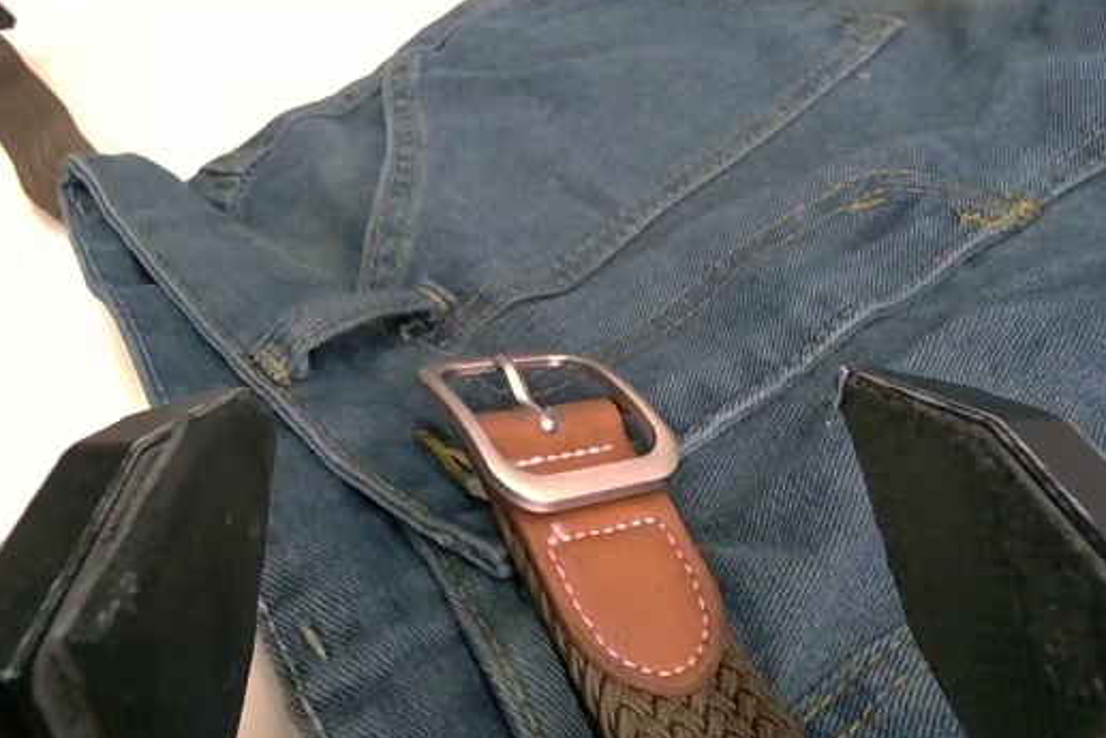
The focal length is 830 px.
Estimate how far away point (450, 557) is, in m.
0.157
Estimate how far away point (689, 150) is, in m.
0.249
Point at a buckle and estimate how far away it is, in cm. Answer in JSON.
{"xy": [542, 493], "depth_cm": 14.3}
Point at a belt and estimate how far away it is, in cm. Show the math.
Location: (621, 589)
Edges: (536, 606), (688, 532)
Apparent span = √((688 − 536)² + (606 − 532)²) = 169 px
Actual span ≈ 2.9 cm
Distance from the camera = focal length × actual span / apparent span = 830 × 2.9 / 169 = 14.2 cm
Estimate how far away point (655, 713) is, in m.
0.123
